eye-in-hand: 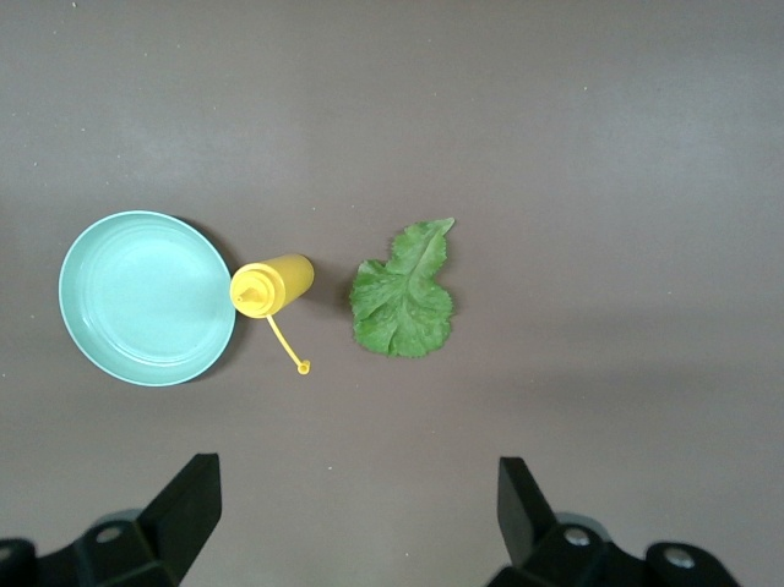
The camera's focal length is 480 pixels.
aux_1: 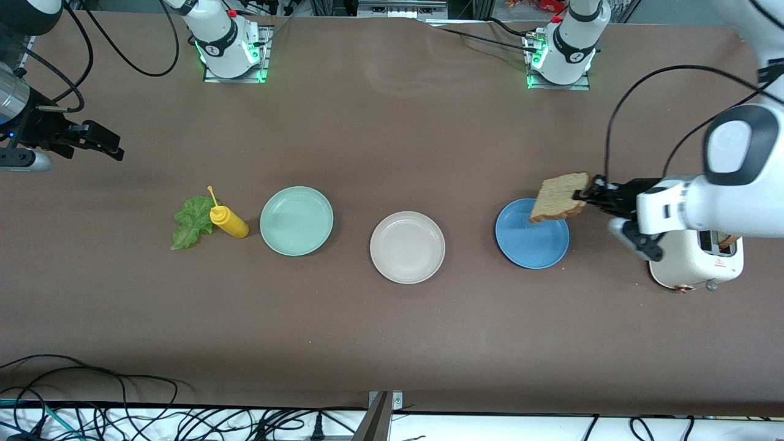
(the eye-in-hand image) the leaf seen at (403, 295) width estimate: 3.9in
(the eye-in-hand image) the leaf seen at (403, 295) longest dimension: 5.7in
